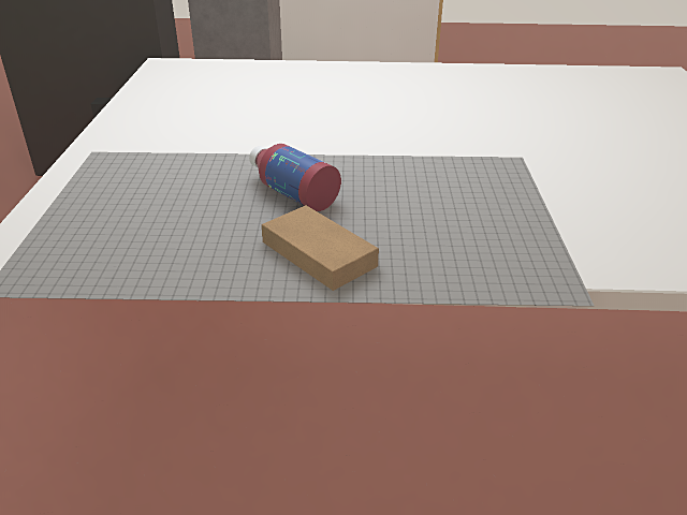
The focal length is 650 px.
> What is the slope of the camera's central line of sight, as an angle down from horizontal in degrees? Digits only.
35
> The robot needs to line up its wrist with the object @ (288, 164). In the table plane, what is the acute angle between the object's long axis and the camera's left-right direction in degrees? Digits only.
45
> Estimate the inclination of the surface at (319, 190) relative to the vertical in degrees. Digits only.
0
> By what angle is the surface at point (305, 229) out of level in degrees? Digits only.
0
